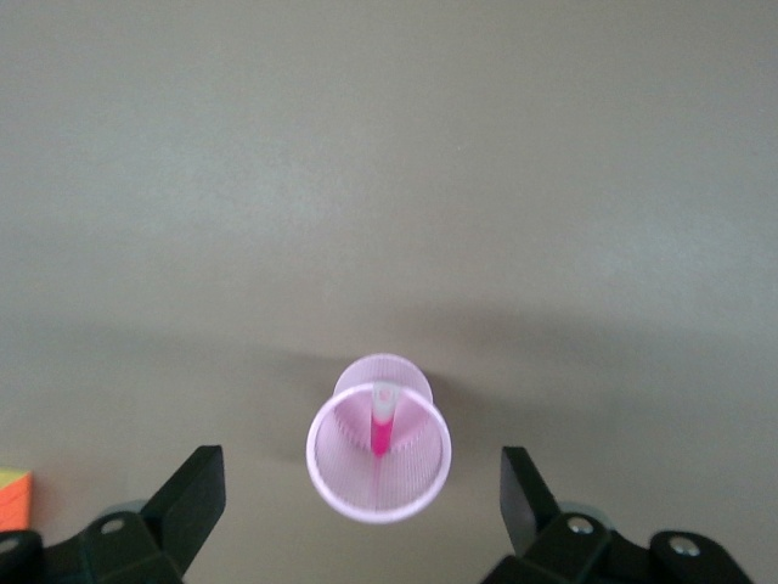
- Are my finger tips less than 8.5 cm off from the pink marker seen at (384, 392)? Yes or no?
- no
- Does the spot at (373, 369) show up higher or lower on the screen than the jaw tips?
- higher
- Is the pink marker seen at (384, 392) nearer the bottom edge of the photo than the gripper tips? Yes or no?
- no
